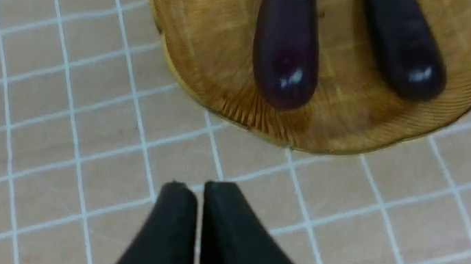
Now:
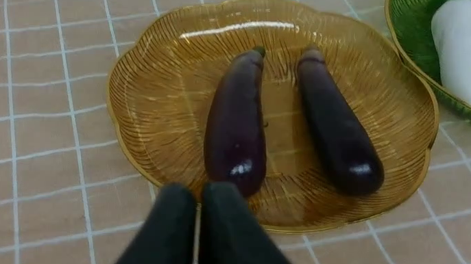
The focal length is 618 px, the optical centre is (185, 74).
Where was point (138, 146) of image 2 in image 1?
[185, 53]
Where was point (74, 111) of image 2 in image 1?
[121, 8]
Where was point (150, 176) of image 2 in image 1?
[194, 92]
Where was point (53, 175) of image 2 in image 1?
[105, 81]
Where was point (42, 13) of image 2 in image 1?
out of view
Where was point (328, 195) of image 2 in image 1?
[385, 97]
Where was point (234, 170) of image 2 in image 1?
[284, 82]
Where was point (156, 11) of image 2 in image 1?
out of view
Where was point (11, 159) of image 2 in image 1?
[63, 65]
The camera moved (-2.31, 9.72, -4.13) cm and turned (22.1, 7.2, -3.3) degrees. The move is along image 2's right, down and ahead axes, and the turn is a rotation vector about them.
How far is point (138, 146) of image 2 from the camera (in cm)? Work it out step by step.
Match in image 1: (185, 53)
Lens distortion: small
Without the rotation = (185, 53) rotated by (-22.1, -7.2, 3.3) degrees = (97, 300)
Shift in y = 300 - 146 = 154 px
Pixels from centre = 300 - 74 = 226 px
Depth = (focal length * move down - pixels from centre * move ahead) / shift = (618 * 9.72 - 226 * (-4.13)) / 154 = (6006.96 - (-933.38)) / 154 = 6940.34 / 154 = 45.1 cm
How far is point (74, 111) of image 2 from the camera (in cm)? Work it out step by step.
Match in image 1: (121, 8)
Lens distortion: small
Without the rotation = (121, 8) rotated by (-22.1, -7.2, 3.3) degrees = (34, 246)
Shift in y = 246 - 111 = 135 px
Pixels from centre = 246 - 74 = 172 px
Depth = (focal length * move down - pixels from centre * move ahead) / shift = (618 * 9.72 - 172 * (-4.13)) / 135 = (6006.96 - (-710.36)) / 135 = 6717.32 / 135 = 49.8 cm
